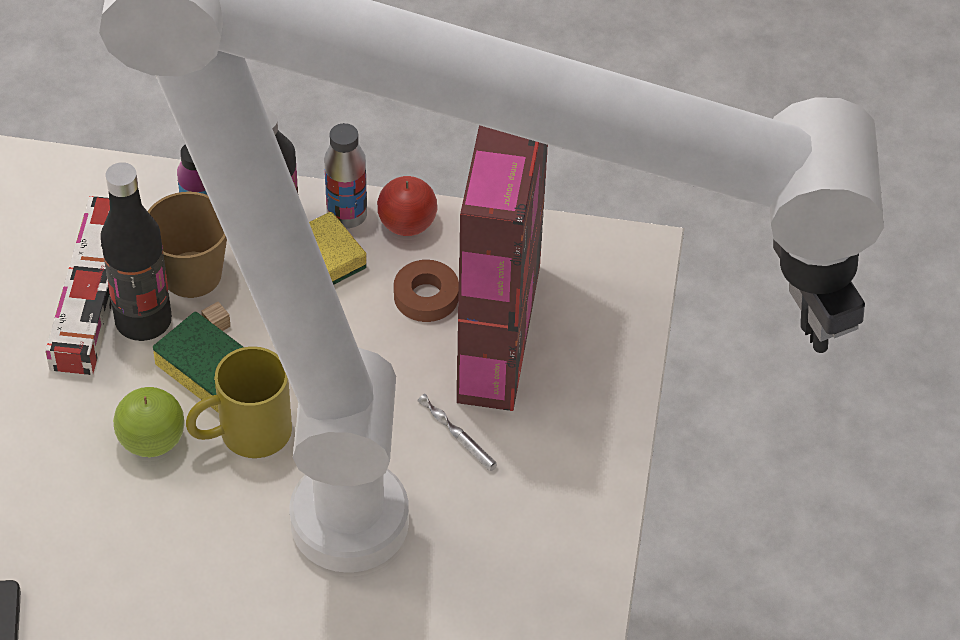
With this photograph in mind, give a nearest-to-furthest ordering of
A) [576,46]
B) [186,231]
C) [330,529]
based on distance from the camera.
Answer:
[330,529], [186,231], [576,46]

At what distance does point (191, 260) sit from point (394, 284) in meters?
0.217

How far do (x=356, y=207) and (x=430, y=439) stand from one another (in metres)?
0.293

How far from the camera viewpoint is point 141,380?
7.970 feet

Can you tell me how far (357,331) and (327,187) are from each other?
6.48 inches

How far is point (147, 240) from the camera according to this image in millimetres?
2350

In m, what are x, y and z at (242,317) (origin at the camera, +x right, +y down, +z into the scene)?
(-0.250, -0.003, 2.481)

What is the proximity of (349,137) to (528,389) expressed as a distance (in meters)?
0.324

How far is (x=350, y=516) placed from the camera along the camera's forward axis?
2.256 meters

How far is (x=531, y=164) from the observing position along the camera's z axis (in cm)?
221.6

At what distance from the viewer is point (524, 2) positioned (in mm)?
3795

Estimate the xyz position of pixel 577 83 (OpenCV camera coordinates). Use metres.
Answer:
(0.074, -0.180, 1.797)

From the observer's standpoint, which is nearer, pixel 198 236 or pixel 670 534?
pixel 198 236

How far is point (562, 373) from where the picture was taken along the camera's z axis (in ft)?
8.023

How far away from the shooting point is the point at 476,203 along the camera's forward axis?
7.171 ft

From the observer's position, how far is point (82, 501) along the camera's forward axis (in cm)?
233.8

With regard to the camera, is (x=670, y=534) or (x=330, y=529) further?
(x=670, y=534)
